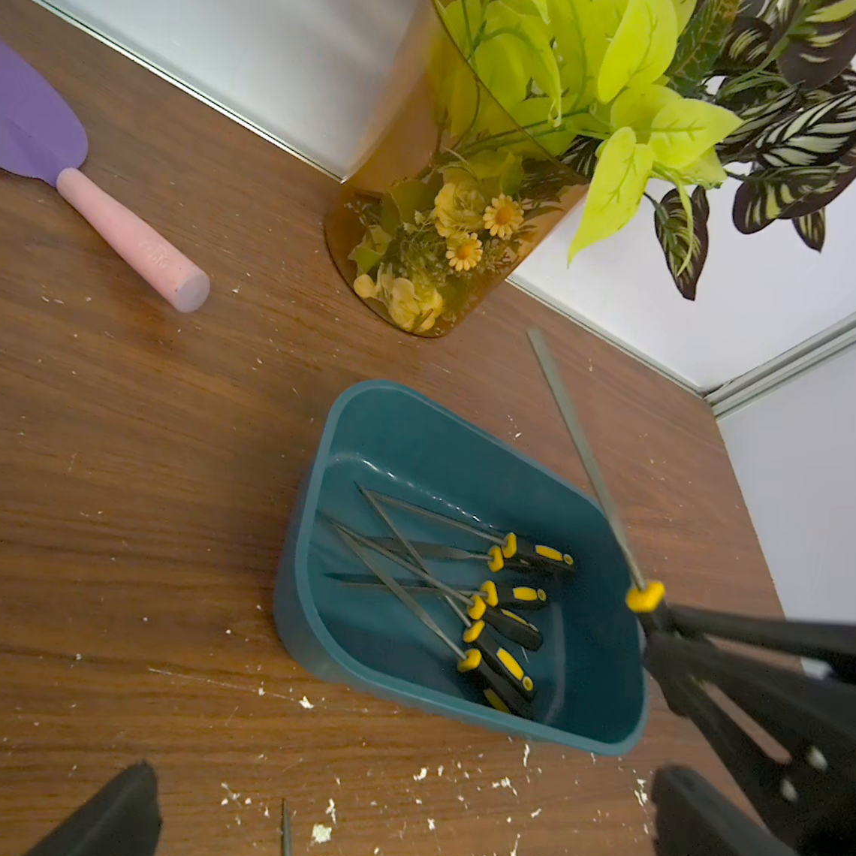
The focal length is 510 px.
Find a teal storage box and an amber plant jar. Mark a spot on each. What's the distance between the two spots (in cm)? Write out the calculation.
Teal storage box: at (395, 445), depth ≈ 33.3 cm
Amber plant jar: at (455, 195), depth ≈ 33.9 cm
Offset across the image ≈ 16.3 cm
Depth offset = 33.9 - 33.3 = 0.6 cm
Straight-line distance = √(offset across the image² + depth offset²) = √(16.3² + 0.6²) = 16.3 cm
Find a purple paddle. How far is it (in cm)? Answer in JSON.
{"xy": [0, 104], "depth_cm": 29.5}
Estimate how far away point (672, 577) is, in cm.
52.3
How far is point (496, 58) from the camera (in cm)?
27.7
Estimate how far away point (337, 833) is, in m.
0.253
